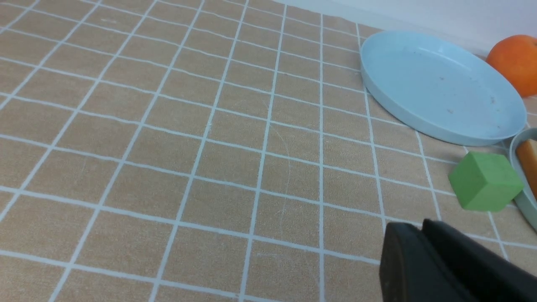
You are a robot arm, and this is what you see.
width (the green block) = 5 centimetres.
distance camera to the green block = 29 centimetres.
